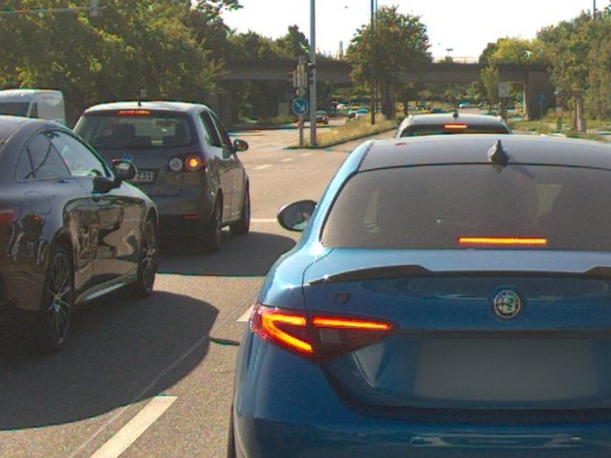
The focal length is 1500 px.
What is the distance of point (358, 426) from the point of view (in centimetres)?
467

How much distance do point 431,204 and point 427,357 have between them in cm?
45

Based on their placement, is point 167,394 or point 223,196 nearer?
point 167,394

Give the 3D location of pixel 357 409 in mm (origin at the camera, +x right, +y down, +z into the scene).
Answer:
(159, 516, 4577)

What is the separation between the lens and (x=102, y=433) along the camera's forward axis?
743 cm

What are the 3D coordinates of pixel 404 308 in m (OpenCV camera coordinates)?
(0.30, 0.23, 4.59)

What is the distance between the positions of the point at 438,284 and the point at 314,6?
57531 mm

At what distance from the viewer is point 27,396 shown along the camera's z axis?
27.4 feet

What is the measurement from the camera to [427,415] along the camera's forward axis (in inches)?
180

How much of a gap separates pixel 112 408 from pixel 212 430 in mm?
790

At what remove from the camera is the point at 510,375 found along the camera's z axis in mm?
4603

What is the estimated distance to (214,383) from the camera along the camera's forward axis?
28.4 feet

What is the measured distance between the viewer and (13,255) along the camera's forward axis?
9034 millimetres

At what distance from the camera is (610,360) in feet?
14.9

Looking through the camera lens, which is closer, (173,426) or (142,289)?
(173,426)

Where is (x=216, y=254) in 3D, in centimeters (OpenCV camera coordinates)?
(-94, 25, 1641)

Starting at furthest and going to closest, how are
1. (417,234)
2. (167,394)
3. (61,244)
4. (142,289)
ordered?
(142,289) > (61,244) > (167,394) > (417,234)

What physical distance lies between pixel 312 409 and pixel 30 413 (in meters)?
3.63

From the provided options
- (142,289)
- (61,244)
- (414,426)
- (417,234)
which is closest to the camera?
(414,426)

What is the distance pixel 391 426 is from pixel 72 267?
5.77m

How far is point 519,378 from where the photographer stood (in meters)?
4.57

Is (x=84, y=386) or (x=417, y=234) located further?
(x=84, y=386)

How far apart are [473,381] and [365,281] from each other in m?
0.45
